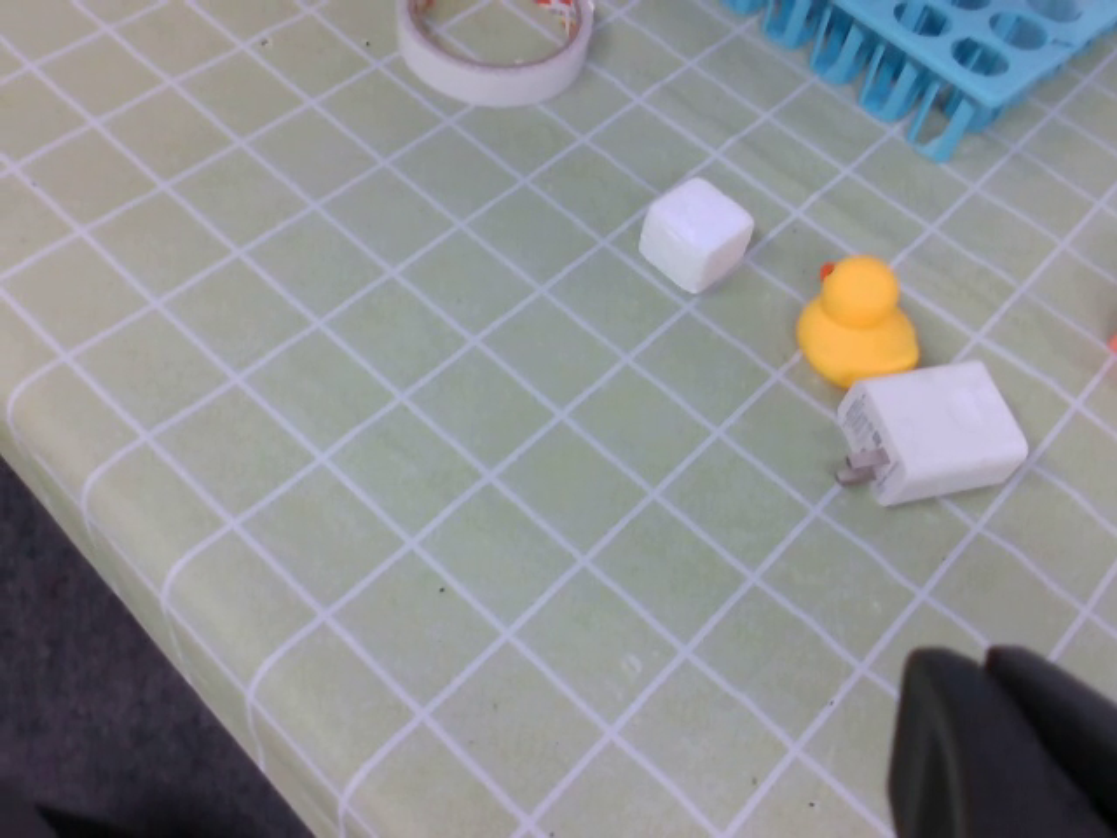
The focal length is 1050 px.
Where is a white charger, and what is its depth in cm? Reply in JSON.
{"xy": [932, 432], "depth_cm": 40.1}
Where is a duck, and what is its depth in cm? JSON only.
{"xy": [856, 336], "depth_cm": 42.9}
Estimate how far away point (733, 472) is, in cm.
41.9
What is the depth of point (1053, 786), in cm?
8.4
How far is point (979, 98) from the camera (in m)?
0.479
